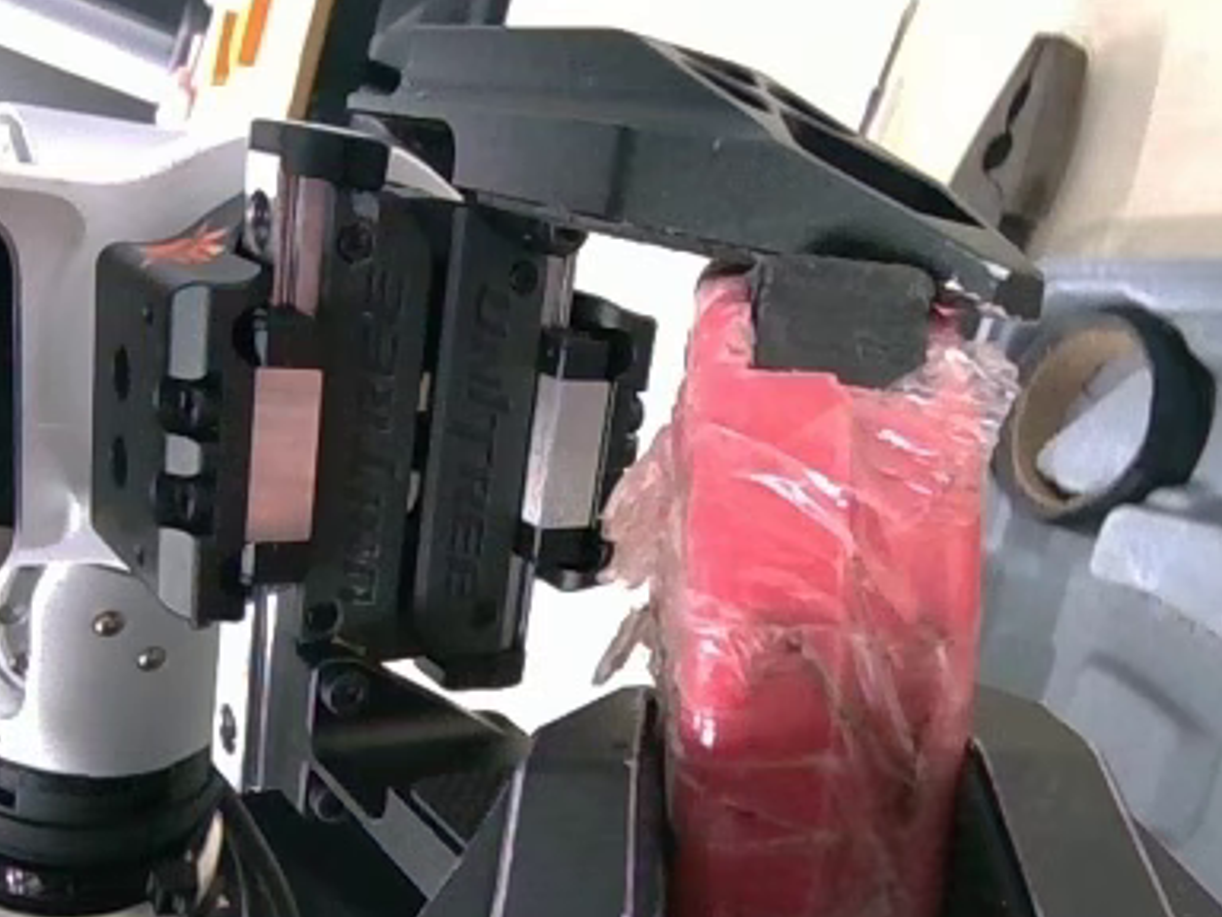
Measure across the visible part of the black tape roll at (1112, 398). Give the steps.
True size ≈ 4.0 cm
Opposite edges: (1086, 523), (1132, 305)
Apparent size = √((1132 - 1086)² + (523 - 305)²) = 223 px
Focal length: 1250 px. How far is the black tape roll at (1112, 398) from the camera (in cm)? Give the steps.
Depth = focal length · true size / apparent size = 1250 · 4.0 / 223 = 22.4 cm
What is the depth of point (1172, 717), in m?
0.20
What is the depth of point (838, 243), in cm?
8.9
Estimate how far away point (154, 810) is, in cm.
26.0
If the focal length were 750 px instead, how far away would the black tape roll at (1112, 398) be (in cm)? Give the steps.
Depth = focal length · true size / apparent size = 750 · 4.0 / 223 = 13.5 cm
